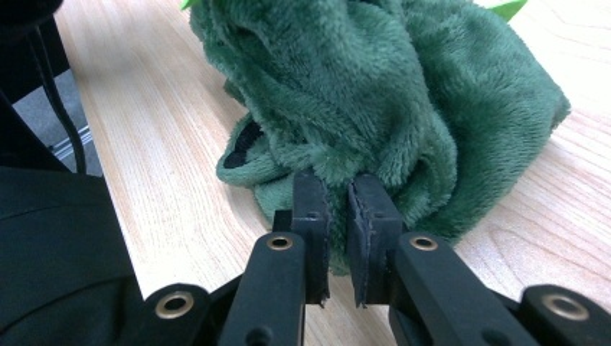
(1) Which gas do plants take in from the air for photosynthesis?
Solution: Carbon dioxide.
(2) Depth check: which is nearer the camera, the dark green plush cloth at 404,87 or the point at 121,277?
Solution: the dark green plush cloth at 404,87
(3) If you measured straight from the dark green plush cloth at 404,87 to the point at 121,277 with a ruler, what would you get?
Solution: 0.159 m
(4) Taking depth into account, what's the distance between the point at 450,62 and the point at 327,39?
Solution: 0.050 m
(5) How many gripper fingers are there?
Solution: Two.
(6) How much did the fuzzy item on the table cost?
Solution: Can't tell from the photo.
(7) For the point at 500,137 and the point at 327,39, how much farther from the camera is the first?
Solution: 0.023 m
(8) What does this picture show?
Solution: A black robotic gripper is pinching a dark green plush cloth on a light wood-grain table.
